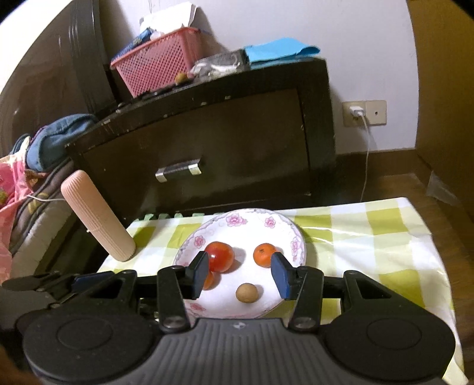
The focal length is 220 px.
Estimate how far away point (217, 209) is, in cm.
44.7
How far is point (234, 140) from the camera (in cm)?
35.0
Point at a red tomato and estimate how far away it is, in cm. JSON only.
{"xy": [220, 256], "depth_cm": 28.7}
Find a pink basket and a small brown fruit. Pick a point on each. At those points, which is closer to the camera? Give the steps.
Pink basket: pixel (160, 67), depth ≈ 47.8 cm
Small brown fruit: pixel (246, 292), depth ≈ 24.6 cm
Depths: 24.6 < 47.8
Answer: small brown fruit
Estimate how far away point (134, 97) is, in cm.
52.9
